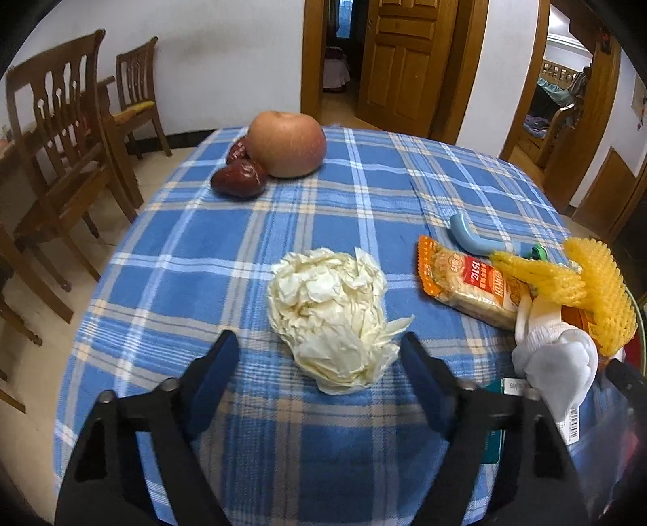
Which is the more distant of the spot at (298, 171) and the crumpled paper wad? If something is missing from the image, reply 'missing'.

The spot at (298, 171)

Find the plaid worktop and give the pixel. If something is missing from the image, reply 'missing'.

(332, 194)

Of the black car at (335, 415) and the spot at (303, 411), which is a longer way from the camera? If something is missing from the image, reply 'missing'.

missing

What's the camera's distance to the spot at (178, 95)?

44.8 in

